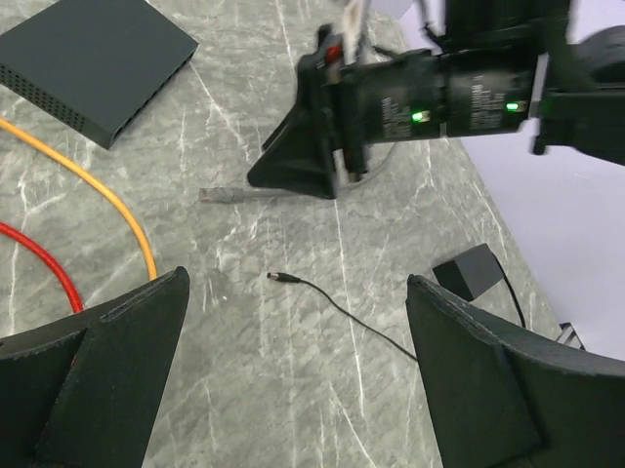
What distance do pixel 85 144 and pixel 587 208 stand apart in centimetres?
72.6

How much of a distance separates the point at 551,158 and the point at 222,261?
0.609m

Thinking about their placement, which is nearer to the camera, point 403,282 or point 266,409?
point 266,409

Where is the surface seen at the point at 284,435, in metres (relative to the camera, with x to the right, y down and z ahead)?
(-0.022, 0.163, 0.310)

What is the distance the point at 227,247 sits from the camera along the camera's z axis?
0.348 m

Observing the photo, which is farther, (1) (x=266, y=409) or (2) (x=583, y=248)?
(2) (x=583, y=248)

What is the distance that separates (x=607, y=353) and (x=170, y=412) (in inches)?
29.43

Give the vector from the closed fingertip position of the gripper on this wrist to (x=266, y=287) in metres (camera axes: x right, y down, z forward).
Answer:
(-0.036, 0.029, 0.206)

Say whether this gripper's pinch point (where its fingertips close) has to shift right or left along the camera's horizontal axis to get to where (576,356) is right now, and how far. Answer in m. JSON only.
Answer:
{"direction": "right", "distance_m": 0.058}

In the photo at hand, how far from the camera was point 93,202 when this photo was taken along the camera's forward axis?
295 millimetres

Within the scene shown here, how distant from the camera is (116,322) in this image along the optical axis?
3.78 inches

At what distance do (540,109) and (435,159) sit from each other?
441 mm

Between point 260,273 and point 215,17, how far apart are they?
12.95 inches

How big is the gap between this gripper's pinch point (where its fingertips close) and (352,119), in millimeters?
142

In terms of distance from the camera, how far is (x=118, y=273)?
11.24 inches

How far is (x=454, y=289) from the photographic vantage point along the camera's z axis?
0.498 meters

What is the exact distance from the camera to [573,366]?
0.065m

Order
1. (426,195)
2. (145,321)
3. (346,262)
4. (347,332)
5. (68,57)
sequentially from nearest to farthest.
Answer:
(145,321), (68,57), (347,332), (346,262), (426,195)

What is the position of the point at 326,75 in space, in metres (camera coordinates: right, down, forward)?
(0.009, -0.098, 0.231)

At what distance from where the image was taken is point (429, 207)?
1.891 feet

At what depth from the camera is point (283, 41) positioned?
1.729 feet

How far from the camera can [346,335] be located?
38.7 cm

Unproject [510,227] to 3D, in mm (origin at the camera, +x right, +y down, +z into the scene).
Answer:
(379, -17, 723)

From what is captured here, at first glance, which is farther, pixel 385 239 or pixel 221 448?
pixel 385 239

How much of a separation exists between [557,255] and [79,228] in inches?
29.03

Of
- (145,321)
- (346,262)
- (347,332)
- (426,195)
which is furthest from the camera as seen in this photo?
(426,195)

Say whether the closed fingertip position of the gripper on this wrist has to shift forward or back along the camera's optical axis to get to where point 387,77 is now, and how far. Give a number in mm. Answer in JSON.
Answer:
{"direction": "forward", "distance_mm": 100}
